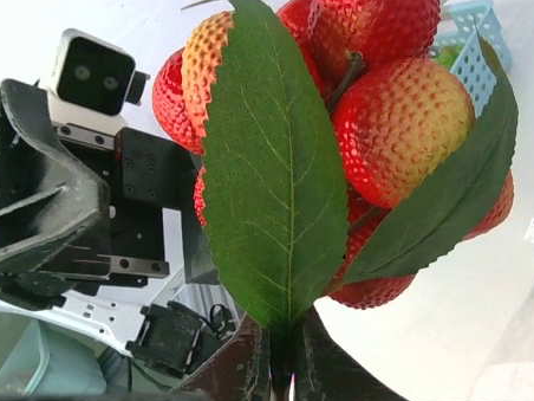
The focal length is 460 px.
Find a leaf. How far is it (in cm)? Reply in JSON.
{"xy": [277, 227], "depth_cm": 10.7}
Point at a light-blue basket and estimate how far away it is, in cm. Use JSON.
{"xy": [466, 20], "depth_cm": 55.3}
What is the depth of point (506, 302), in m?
0.424
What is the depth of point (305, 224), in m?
0.107
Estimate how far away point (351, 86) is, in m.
0.126
